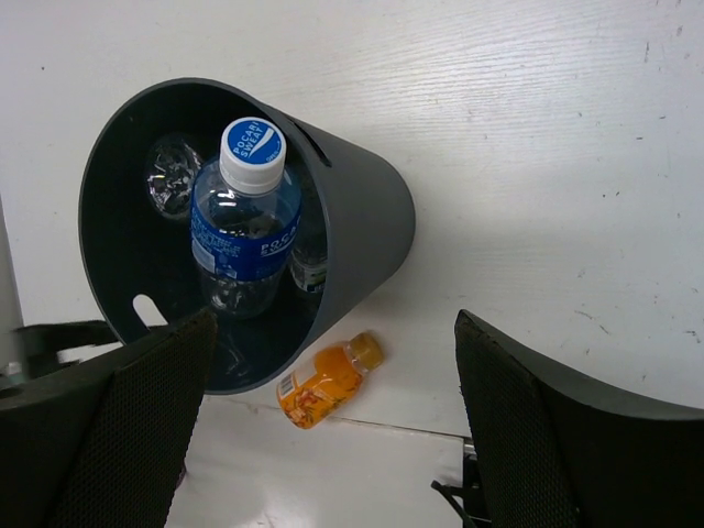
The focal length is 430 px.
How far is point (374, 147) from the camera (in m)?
0.456
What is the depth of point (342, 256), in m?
0.253
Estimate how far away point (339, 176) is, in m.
0.257
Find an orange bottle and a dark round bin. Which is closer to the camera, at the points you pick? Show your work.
Orange bottle: at (326, 382), depth ~ 45.7 cm
Dark round bin: at (135, 250), depth ~ 34.5 cm
Depths: 34.5 < 45.7
Closer: dark round bin
